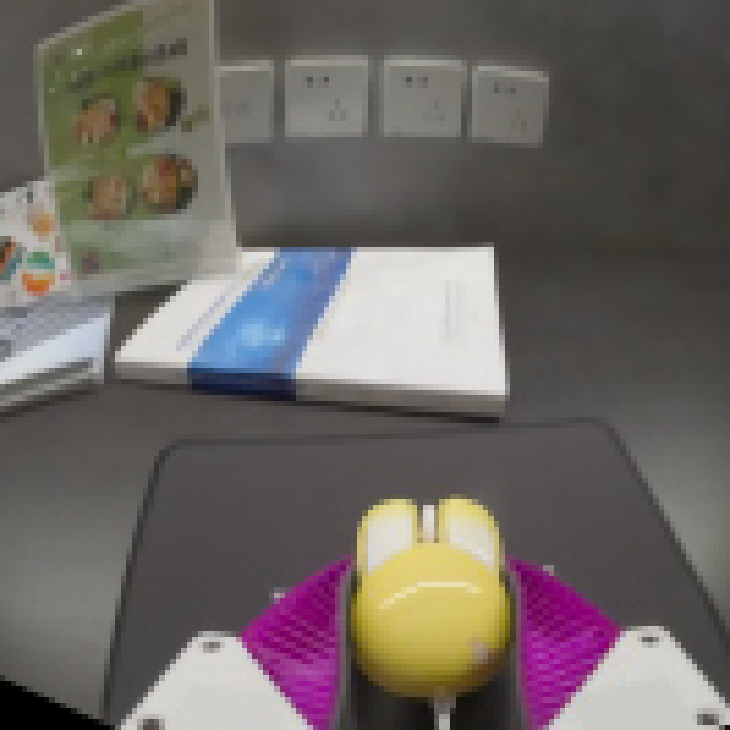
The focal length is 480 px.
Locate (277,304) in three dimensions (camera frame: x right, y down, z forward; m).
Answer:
(-0.076, -0.052, 0.408)

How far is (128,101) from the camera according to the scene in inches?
14.89

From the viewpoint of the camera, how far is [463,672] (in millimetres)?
112

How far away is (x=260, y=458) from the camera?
0.29 m

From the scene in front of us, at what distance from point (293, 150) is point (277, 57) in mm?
113

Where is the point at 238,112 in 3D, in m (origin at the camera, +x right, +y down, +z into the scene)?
(-0.145, -0.276, 0.464)

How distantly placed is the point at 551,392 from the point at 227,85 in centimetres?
45.1

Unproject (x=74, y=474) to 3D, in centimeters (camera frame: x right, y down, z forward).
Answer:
(-19.8, 7.1, 27.3)

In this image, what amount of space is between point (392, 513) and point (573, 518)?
13.6 cm

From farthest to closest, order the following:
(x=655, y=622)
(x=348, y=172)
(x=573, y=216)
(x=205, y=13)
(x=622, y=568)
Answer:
(x=573, y=216) → (x=348, y=172) → (x=205, y=13) → (x=622, y=568) → (x=655, y=622)

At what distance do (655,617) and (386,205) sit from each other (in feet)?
1.61

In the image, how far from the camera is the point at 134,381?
361 mm

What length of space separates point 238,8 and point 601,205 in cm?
50.8

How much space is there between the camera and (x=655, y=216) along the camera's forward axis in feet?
1.83

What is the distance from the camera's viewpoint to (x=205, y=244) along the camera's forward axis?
0.47 metres

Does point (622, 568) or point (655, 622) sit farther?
point (622, 568)

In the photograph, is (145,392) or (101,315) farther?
(101,315)

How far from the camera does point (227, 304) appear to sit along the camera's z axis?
0.41 meters

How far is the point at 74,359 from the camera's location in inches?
13.77

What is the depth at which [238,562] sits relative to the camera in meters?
0.22

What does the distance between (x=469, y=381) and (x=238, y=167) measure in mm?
367

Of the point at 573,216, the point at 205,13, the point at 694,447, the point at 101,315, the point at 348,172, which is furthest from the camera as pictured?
the point at 573,216

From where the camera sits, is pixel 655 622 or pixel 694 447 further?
pixel 694 447
